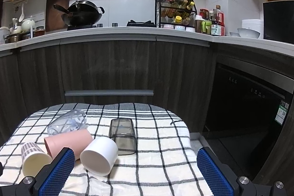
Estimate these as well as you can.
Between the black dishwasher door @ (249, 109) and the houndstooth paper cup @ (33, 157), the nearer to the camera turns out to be the houndstooth paper cup.
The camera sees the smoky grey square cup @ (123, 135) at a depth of 41.8 cm.
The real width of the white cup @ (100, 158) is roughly 6.4 cm.
